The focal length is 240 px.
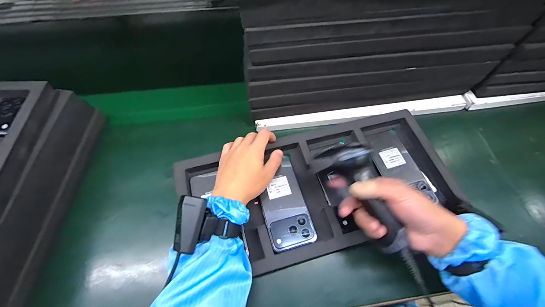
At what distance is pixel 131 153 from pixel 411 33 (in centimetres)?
53.9

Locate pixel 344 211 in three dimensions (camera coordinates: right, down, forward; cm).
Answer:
(9.9, 8.0, 32.8)

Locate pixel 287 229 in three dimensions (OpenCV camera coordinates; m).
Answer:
(0.025, 0.126, 0.395)

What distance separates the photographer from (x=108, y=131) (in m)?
0.455

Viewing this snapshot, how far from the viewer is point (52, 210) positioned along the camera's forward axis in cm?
38.2

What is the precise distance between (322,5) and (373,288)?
16.65 inches

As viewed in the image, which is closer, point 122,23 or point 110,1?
point 110,1

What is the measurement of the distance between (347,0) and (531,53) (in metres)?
0.413

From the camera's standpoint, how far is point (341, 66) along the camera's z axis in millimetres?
444

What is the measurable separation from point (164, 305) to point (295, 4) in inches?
16.19

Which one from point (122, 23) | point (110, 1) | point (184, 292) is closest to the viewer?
point (184, 292)

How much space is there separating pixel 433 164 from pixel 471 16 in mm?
250

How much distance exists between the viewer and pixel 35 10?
2.363 feet

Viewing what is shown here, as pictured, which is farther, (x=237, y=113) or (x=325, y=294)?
(x=237, y=113)

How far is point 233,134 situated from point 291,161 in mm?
132

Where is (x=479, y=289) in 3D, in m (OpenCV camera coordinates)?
(0.253, 0.166, 0.292)

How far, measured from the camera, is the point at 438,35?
407 millimetres

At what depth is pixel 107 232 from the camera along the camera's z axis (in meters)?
0.411

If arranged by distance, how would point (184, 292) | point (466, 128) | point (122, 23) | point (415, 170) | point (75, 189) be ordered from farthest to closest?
point (122, 23)
point (466, 128)
point (415, 170)
point (75, 189)
point (184, 292)

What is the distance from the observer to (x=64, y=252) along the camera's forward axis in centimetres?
38.1

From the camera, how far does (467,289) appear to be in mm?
301

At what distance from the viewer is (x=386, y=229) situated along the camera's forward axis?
0.310 m

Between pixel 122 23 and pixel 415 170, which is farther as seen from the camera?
pixel 122 23
